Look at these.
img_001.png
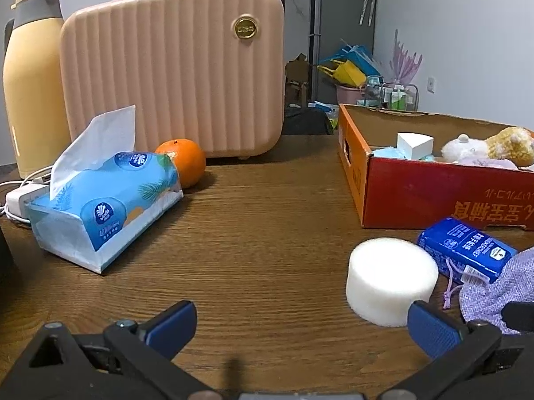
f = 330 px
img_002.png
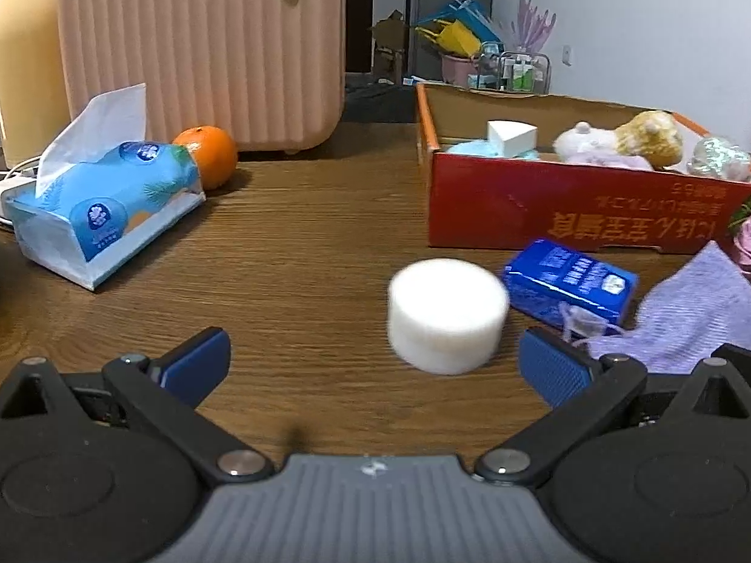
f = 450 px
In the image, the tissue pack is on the left.
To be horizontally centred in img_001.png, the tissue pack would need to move left.
